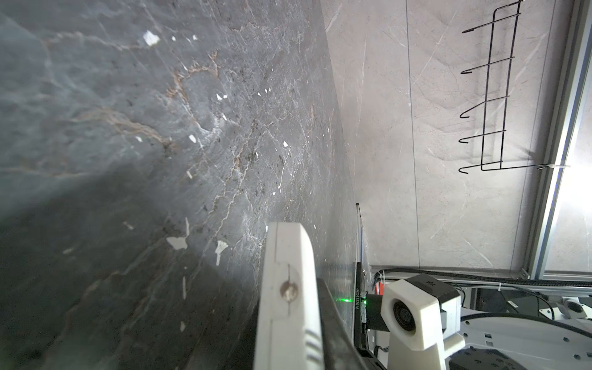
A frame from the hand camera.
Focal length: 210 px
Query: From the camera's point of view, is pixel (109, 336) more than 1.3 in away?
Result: yes
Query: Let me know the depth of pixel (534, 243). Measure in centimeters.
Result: It's about 59.4 cm away.
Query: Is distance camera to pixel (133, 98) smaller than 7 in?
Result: yes
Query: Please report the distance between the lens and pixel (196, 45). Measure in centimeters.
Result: Depth: 10.4 cm.
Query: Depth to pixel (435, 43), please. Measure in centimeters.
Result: About 48.2 cm from the camera.
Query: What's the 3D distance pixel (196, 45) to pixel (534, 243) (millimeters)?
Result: They're about 917 mm apart.
